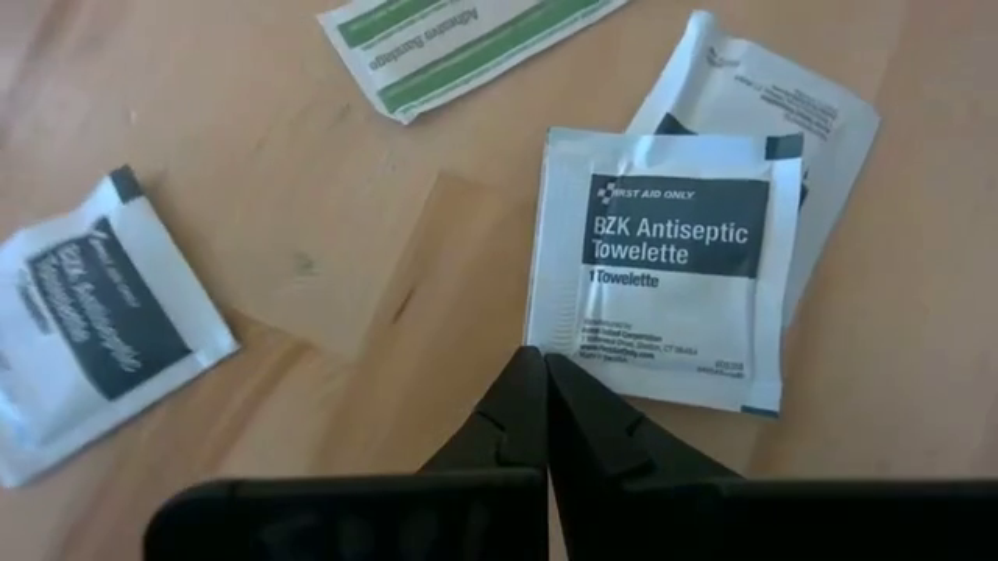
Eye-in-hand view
width (the wipe packet @ <666, 215>): 52 mm
range the wipe packet @ <666, 215> to the green strip @ <442, 72>: 59 mm
